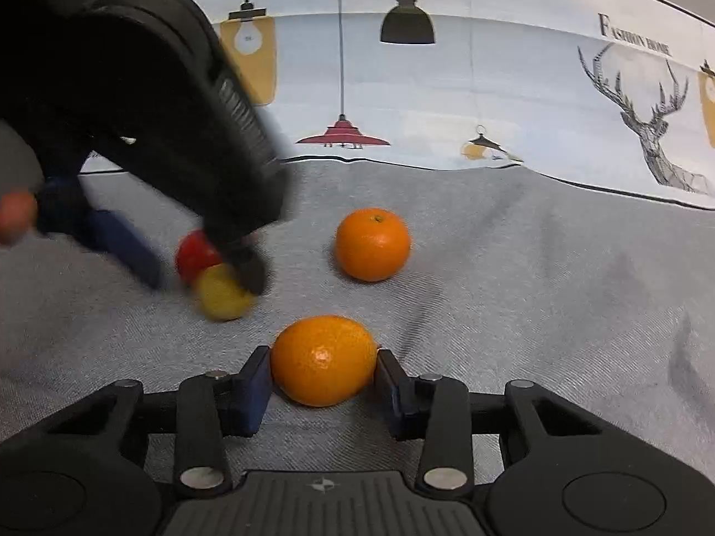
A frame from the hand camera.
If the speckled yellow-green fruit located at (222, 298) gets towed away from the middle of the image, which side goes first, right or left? left
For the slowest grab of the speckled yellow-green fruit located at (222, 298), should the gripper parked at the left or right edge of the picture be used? right
